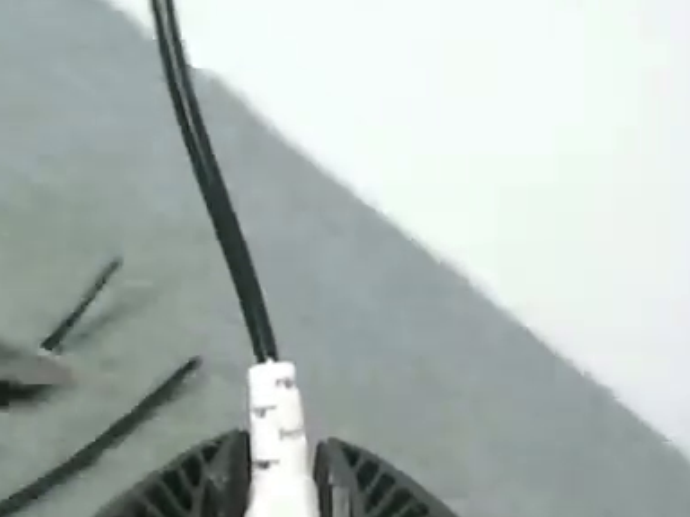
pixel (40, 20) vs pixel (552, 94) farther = pixel (40, 20)
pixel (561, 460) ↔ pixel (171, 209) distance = 25.9 centimetres
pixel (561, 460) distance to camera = 44.4 centimetres
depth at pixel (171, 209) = 45.9 centimetres
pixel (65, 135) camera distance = 46.7 centimetres
